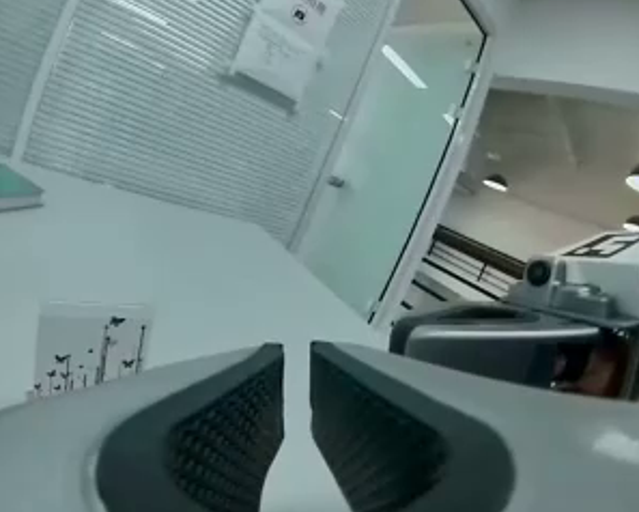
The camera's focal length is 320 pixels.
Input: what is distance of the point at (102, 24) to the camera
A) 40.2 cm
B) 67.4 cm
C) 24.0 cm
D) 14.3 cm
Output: B) 67.4 cm
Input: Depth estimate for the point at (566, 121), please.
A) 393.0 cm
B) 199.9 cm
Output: A) 393.0 cm
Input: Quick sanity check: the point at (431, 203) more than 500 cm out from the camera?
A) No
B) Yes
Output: A) No
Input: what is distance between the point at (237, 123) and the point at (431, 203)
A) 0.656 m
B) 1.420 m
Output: B) 1.420 m
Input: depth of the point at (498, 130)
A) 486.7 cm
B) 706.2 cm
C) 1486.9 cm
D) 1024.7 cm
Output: A) 486.7 cm
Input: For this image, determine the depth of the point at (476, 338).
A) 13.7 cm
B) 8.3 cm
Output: A) 13.7 cm
